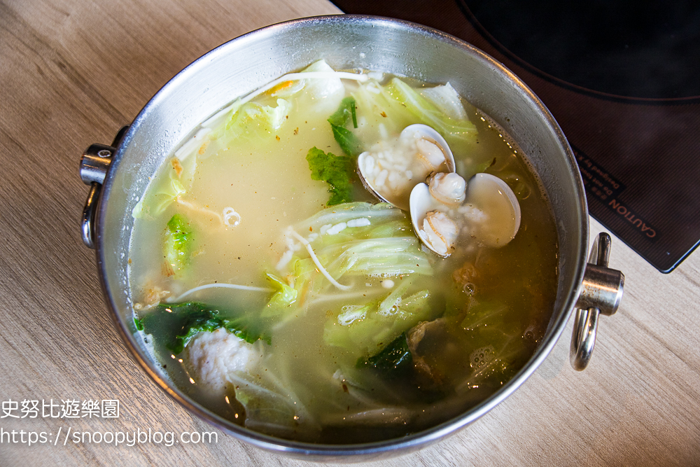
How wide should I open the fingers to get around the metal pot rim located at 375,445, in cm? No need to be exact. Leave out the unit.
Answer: 18
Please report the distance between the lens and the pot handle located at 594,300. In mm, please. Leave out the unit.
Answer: 248
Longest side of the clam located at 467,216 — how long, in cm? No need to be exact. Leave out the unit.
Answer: 5
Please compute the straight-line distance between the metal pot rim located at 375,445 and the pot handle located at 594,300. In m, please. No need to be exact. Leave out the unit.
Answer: 0.11
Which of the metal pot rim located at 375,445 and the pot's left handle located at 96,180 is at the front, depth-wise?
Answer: metal pot rim
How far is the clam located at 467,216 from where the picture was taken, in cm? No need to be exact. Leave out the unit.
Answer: 30
